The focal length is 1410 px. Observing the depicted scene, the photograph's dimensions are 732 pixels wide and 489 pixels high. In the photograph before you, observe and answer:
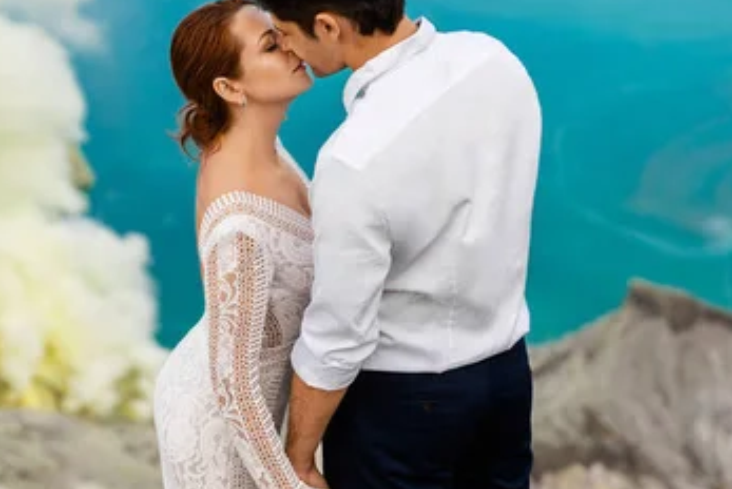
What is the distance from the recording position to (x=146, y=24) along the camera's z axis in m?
4.56

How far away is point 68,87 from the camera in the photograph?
4.57m

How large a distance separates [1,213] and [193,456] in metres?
2.28

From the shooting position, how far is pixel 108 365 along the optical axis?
182 inches

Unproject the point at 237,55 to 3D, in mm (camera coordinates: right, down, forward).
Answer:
(-208, -306, 2275)

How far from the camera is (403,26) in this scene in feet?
6.89

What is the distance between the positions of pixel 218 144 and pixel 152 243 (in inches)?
94.3

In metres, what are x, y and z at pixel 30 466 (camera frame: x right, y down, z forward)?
(-1.06, 0.71, 4.43)

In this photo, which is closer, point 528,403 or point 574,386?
point 528,403

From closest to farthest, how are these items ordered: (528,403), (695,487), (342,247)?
(342,247)
(528,403)
(695,487)

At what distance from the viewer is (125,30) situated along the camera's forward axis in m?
4.55

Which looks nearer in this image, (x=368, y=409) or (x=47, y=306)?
(x=368, y=409)

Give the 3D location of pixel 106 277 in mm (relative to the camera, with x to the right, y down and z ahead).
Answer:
(-862, 109, 4650)

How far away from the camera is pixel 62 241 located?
4.60 metres

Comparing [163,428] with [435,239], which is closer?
[435,239]

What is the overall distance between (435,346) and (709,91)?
8.81 ft

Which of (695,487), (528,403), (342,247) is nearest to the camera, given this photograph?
(342,247)

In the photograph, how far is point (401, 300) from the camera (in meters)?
2.13

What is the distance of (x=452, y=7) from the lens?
15.0 ft

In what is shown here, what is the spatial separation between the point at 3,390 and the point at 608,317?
199 centimetres

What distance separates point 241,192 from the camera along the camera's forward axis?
225 centimetres

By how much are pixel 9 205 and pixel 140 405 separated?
0.79 m

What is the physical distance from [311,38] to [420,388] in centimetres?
55
